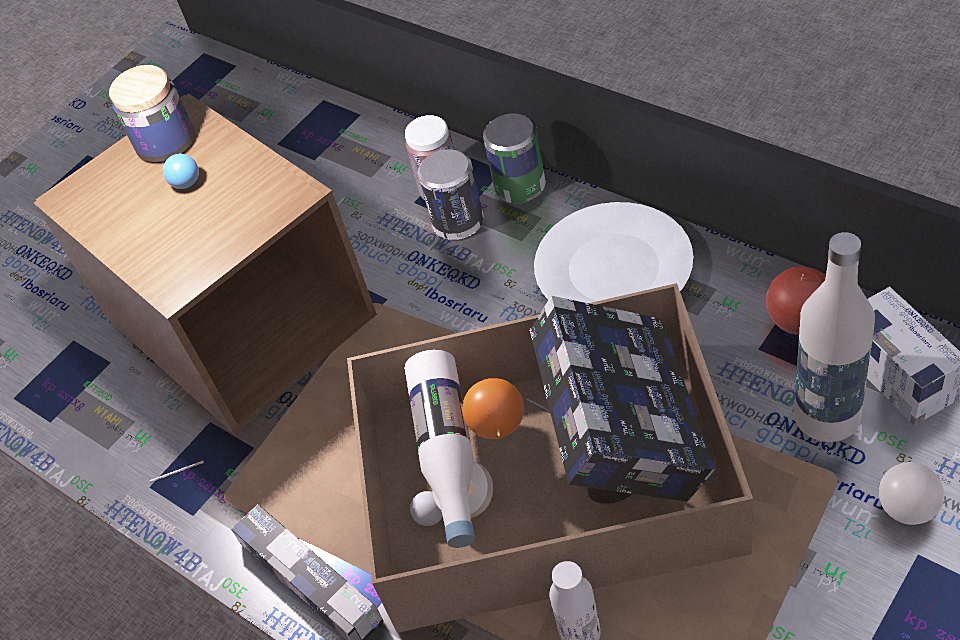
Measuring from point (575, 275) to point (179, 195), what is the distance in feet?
1.71

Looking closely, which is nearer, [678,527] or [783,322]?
[678,527]

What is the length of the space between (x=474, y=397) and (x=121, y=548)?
133.6 centimetres

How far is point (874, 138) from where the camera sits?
9.124 ft

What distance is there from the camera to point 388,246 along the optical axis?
171.5 cm

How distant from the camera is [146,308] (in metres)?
1.42

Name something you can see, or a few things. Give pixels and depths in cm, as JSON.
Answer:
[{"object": "can", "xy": [514, 158], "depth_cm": 165.3}, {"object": "box", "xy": [911, 359], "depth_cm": 136.8}]

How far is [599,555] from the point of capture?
1.28 m

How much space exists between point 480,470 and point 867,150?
5.683 ft

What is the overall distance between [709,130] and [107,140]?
3.214 ft

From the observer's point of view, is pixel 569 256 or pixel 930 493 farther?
pixel 569 256

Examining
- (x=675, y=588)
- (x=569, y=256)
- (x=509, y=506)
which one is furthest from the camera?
(x=569, y=256)

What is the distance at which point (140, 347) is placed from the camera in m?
1.66

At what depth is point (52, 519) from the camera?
8.170 feet

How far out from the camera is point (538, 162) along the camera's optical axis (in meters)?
1.69

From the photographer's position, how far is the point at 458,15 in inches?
130.57

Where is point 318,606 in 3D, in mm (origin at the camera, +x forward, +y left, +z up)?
(1335, 177, -314)

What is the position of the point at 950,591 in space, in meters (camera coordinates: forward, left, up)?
(1.273, -0.492, -0.284)
